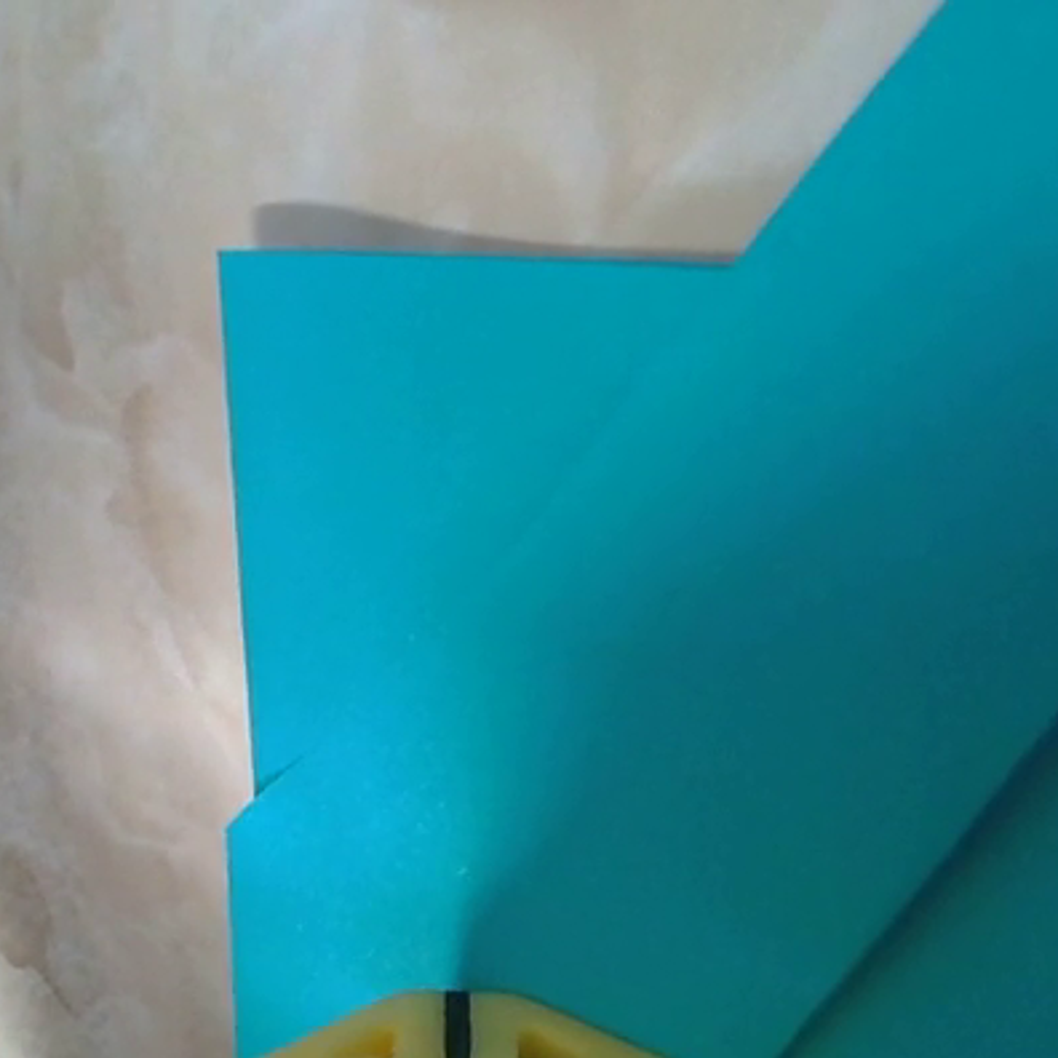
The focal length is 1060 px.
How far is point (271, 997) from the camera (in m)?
0.118
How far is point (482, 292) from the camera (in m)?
0.073
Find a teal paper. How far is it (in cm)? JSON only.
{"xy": [637, 789], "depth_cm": 7.5}
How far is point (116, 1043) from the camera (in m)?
0.166
